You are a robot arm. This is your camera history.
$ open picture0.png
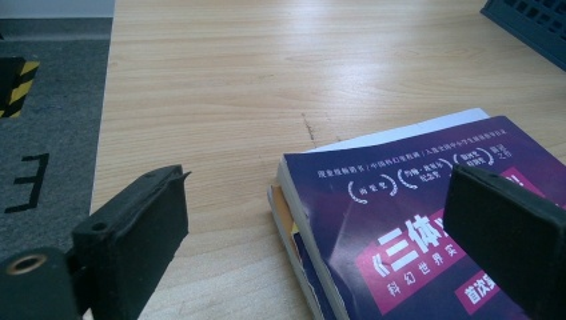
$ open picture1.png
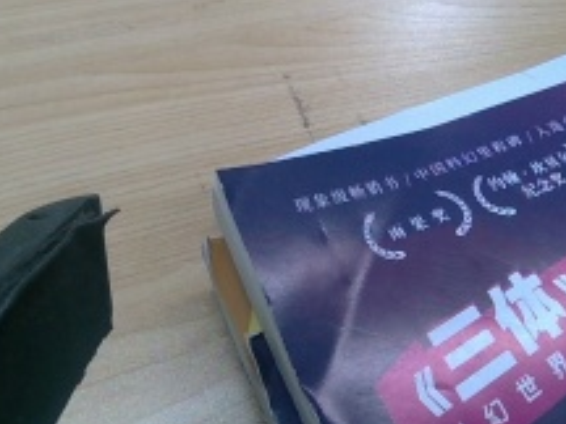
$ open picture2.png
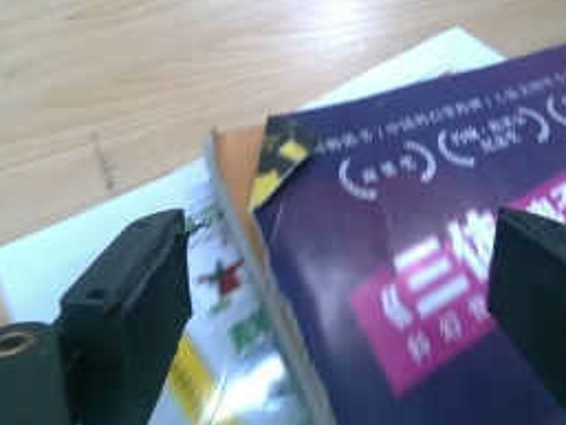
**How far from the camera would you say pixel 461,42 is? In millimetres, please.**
Estimated at 184 millimeters.

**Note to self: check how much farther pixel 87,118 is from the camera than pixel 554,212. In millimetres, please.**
Roughly 59 millimeters farther from the camera.

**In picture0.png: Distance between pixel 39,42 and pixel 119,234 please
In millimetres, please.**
roughly 1625 millimeters

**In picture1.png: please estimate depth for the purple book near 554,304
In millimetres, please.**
It's about 132 millimeters away.

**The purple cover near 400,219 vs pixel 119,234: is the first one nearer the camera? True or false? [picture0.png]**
false

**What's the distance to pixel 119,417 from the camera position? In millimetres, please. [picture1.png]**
The camera is 150 millimeters from pixel 119,417.

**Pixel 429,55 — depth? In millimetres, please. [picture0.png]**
About 326 millimeters from the camera.

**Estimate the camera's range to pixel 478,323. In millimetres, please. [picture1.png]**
Somewhere near 129 millimeters.

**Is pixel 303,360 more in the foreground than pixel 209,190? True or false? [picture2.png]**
true

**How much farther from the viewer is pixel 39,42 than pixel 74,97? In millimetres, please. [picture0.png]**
Roughly 176 millimeters farther from the camera.

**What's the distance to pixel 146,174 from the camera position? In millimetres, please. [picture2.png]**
I'd estimate 174 millimeters.

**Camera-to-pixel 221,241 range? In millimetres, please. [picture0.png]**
163 millimeters from the camera.

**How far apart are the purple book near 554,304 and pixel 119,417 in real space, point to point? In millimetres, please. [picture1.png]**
They're about 112 millimeters apart.

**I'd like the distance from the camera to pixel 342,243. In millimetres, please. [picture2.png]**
Roughly 124 millimeters from the viewpoint.

